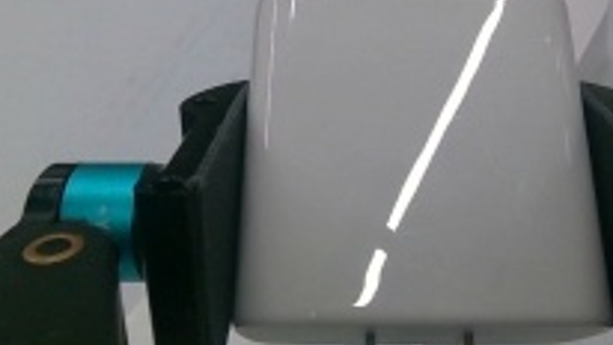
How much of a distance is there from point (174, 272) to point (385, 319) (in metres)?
0.027

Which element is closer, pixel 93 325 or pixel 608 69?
pixel 93 325

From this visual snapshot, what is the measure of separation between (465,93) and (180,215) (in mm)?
43

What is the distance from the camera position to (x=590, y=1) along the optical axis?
0.231 metres

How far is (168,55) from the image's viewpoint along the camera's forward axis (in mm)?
330

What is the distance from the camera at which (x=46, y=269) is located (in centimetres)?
6.9

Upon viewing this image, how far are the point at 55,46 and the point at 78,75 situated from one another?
0.037 meters

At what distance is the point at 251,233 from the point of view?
0.089 m

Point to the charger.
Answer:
(412, 162)

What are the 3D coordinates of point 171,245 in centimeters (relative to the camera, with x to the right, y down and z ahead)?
(-1.5, 0.8, 7.4)

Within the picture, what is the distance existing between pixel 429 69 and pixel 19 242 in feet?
0.184

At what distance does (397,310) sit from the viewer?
8.3 centimetres

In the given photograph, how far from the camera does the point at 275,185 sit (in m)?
0.089

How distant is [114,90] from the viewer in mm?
326

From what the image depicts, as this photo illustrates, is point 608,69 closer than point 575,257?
No

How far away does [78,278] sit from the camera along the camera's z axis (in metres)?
0.067

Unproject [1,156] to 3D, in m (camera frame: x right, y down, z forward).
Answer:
(-0.146, -0.009, 0.321)
